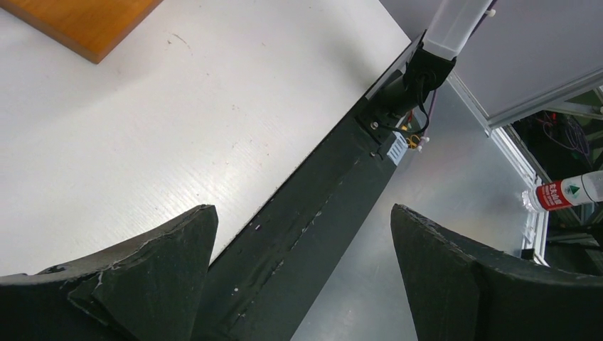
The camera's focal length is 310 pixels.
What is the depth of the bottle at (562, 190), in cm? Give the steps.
Physical span ≈ 6.1 cm
Endpoints: (561, 180), (566, 206)
Span in pixels = √((566 - 561)² + (206 - 180)²) = 26 px
Depth = focal length · physical span / span in pixels = 310 · 6.1 / 26 = 72.7 cm
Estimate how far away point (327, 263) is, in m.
0.419
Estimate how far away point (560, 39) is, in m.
0.630
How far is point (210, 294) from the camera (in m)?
0.331
